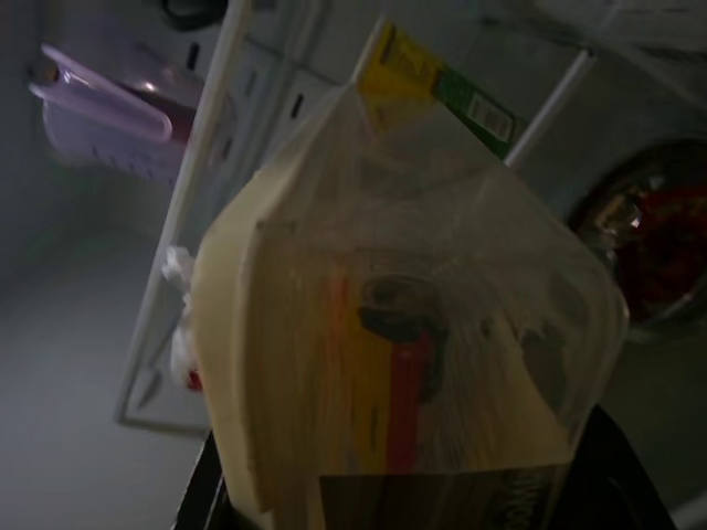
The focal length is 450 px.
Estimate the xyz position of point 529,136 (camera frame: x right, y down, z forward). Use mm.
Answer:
(111, -78, 283)

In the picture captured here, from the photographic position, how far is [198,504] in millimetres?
63

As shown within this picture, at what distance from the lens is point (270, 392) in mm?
62

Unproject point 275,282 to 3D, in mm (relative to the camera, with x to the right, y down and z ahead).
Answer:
(-11, 3, 62)

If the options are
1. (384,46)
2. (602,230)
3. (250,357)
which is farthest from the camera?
(602,230)

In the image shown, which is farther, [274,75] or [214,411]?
[274,75]

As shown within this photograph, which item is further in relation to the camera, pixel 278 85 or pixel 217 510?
pixel 278 85

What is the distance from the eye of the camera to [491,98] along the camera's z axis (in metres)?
0.291

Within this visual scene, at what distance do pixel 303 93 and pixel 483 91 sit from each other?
0.306 meters

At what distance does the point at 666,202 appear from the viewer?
1.244 ft

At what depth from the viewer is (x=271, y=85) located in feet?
1.749

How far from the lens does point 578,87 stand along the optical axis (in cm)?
26.5

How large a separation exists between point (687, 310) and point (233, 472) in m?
0.415

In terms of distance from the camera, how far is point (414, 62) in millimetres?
265

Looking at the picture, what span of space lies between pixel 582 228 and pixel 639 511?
0.418 metres

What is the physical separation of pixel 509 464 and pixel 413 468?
14mm

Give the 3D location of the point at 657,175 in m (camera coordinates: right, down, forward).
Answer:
(0.265, -0.074, 0.390)

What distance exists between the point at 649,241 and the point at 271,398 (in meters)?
0.418

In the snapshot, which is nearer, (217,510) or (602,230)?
(217,510)

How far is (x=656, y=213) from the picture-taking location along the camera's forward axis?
0.385 metres

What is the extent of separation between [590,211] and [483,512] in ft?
1.405

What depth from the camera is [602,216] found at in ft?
1.388

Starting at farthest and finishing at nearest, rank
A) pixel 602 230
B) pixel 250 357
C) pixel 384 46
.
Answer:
1. pixel 602 230
2. pixel 384 46
3. pixel 250 357
